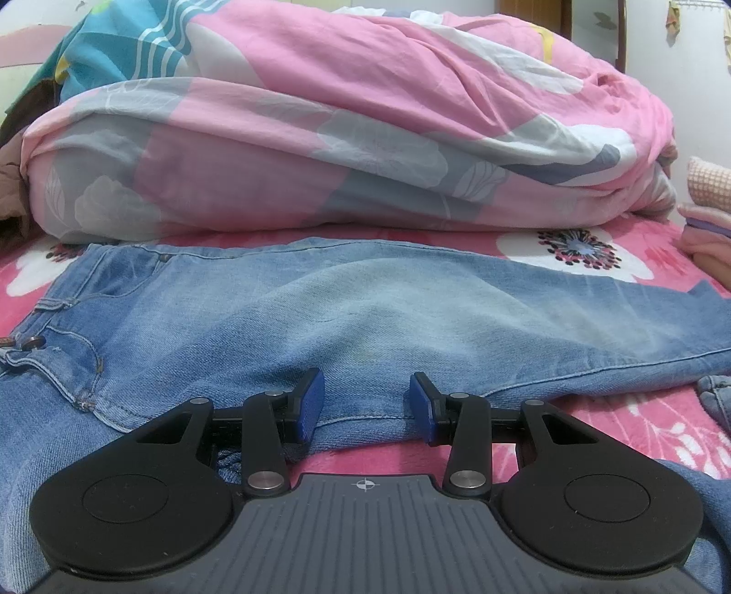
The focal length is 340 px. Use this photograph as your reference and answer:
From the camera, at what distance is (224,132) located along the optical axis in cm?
24.6

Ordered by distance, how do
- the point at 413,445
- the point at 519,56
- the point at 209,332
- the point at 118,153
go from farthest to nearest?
the point at 519,56 > the point at 118,153 > the point at 209,332 > the point at 413,445

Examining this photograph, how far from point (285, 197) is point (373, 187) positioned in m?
0.081

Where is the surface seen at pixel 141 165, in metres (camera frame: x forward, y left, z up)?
(0.247, 0.207, 0.125)

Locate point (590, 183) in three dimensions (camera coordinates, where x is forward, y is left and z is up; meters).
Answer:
(0.337, -0.275, 0.145)

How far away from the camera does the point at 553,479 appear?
0.189 feet

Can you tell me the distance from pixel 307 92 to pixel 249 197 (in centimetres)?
10.8

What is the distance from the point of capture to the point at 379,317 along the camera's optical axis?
0.588 feet

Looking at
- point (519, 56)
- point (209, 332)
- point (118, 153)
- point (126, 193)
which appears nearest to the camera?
point (209, 332)

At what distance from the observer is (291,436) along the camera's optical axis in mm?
94

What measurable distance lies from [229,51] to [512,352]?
0.327m

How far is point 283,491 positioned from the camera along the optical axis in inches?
2.40

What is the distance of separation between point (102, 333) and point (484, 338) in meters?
0.223

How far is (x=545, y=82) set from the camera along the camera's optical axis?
0.361m

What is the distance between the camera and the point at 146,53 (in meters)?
0.233

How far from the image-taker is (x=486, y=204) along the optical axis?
0.326 m

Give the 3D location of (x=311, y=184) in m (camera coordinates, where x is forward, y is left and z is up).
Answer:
(0.290, 0.048, 0.104)

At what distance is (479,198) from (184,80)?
31.2 cm

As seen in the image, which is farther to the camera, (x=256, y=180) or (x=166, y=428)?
(x=256, y=180)

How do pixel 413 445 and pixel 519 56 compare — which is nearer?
pixel 413 445

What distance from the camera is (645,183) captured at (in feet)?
1.597

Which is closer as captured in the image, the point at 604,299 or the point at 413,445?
the point at 413,445

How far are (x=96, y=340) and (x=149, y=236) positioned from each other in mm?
191
